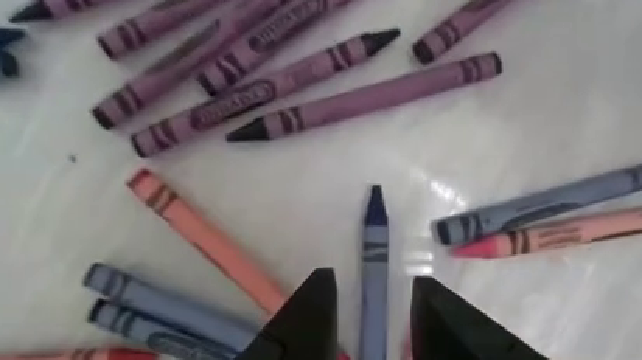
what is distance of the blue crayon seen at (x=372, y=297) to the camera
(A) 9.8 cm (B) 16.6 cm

B

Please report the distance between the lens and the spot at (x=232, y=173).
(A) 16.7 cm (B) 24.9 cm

A

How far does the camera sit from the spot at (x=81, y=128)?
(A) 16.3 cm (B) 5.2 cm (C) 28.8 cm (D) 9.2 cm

A

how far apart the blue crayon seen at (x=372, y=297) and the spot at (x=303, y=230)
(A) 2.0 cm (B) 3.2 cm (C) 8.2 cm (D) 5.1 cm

B

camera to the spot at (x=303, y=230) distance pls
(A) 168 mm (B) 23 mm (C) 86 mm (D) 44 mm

A

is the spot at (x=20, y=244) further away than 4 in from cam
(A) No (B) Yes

B

